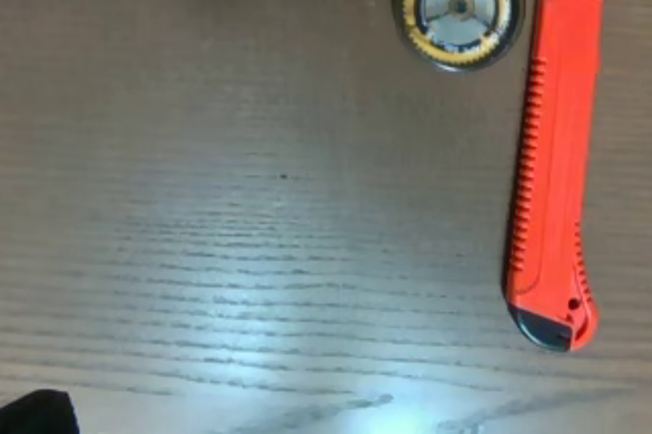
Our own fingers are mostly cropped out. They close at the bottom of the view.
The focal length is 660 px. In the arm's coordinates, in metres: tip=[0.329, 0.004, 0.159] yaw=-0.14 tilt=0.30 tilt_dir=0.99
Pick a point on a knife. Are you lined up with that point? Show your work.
Knife: at (555, 155)
Where the gripper would land: (321, 201)
Offset right in the picture ~ 0.089 m
Offset up in the picture ~ 0.019 m
Picture right, in the arm's axes = (cos(yaw), sin(yaw)) = (cos(-0.14), sin(-0.14)) = (0.990, -0.140)
Picture up, in the arm's axes = (-sin(yaw), cos(yaw)) = (0.140, 0.990)
Move = offset right * picture right + offset up * picture up = 0.089 * (0.990, -0.140) + 0.019 * (0.140, 0.990) = (0.091, 0.006) m
New position = tip + move = (0.329, 0.004) + (0.091, 0.006) = (0.420, 0.010) m
Length of the move = sqrt(0.091**2 + 0.006**2) = 0.091 m
Lined up (within 0.02 m)? 0.091 >= 0.02, so no
